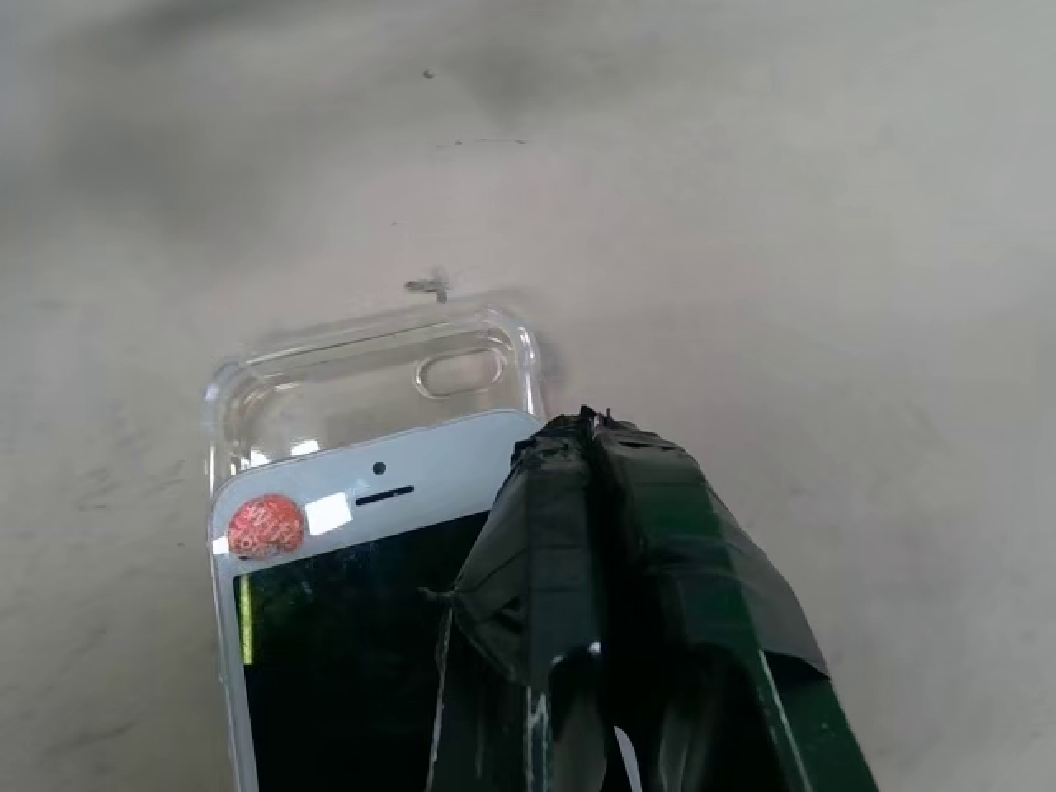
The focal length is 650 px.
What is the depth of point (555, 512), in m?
0.07
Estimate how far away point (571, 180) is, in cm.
13.9
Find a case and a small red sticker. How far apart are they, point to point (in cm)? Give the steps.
Case: pixel (375, 378), depth: about 12.5 cm
Small red sticker: pixel (263, 528), depth: about 10.1 cm
Offset across the image: about 2.7 cm
Depth offset = 12.5 - 10.1 = 2.4 cm
Straight-line distance = sqrt(offset across the image^2 + depth offset^2) = sqrt(2.7^2 + 2.4^2) = 3.6 cm
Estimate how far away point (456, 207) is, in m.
0.14
